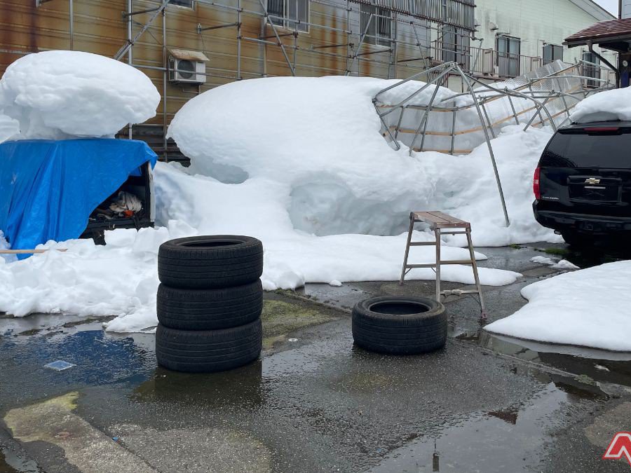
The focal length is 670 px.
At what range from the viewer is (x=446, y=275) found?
27.2 ft

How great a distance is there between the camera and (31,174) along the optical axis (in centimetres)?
979

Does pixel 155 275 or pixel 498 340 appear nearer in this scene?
pixel 498 340

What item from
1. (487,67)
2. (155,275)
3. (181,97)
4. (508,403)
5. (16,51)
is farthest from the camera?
(487,67)

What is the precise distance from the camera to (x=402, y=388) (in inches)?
190

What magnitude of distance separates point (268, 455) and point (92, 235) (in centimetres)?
675

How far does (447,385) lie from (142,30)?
11225 mm

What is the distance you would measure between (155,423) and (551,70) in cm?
2467

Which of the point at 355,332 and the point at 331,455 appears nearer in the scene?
the point at 331,455

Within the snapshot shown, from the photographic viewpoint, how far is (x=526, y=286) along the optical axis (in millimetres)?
7723

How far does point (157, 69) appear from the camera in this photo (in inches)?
575

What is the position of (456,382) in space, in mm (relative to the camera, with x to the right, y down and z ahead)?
(1043, 1082, 4926)

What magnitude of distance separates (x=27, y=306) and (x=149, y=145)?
8.36 meters

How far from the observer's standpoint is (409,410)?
441cm

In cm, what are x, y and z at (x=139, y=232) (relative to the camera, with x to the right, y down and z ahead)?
(-221, -5, 865)

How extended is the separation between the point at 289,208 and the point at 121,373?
21.4 feet

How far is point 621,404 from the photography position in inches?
175

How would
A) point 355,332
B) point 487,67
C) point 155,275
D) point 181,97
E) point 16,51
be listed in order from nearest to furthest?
point 355,332, point 155,275, point 16,51, point 181,97, point 487,67

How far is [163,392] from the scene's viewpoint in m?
4.83

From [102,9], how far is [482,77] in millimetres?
16722

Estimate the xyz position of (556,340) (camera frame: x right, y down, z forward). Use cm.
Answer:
(209, 91, 574)

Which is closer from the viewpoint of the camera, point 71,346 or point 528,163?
point 71,346

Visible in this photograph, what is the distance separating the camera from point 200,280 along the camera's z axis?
5185mm
